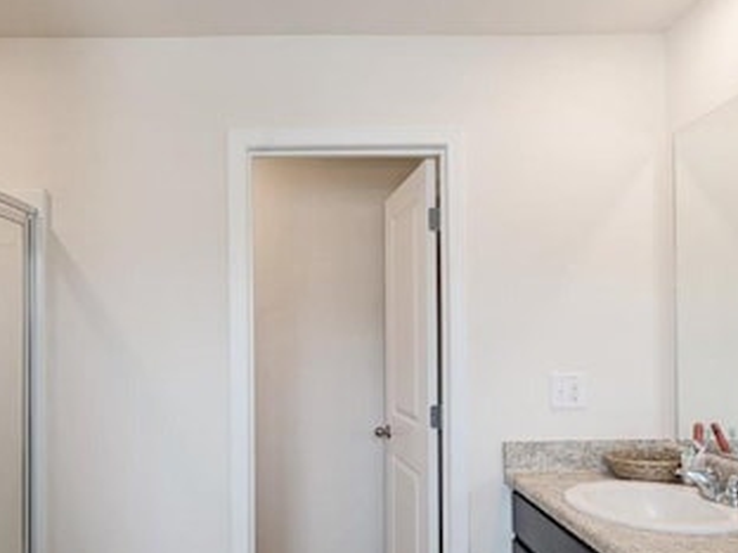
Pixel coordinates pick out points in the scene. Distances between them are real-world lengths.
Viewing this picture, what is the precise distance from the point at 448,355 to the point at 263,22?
130 centimetres

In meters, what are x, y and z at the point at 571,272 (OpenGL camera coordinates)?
(0.69, 0.00, -2.30)

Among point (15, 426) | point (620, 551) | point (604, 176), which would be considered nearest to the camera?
point (620, 551)

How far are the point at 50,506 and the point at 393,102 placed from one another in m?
1.87

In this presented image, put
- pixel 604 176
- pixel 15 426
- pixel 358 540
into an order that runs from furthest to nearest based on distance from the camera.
pixel 358 540
pixel 604 176
pixel 15 426

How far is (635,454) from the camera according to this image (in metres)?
2.16

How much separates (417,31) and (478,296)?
94 cm

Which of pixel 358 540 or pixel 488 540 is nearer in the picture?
pixel 488 540

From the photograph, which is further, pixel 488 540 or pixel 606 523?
pixel 488 540

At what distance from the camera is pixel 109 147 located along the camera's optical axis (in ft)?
7.28

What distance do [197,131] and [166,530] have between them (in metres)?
1.42

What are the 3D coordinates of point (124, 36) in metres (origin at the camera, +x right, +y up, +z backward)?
(-0.87, 0.83, -2.24)

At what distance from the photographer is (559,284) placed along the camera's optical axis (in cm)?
230

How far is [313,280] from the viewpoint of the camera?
129 inches

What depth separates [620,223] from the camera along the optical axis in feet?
7.64

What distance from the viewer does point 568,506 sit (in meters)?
1.76

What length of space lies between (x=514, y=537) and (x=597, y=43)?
1733 millimetres

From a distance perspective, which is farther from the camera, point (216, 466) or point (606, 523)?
point (216, 466)

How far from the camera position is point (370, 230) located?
3317 millimetres

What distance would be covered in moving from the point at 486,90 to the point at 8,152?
1693mm

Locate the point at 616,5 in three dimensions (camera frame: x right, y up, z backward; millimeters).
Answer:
(775, 853, -2207)

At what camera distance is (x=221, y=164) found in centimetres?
225

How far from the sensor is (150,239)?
220cm
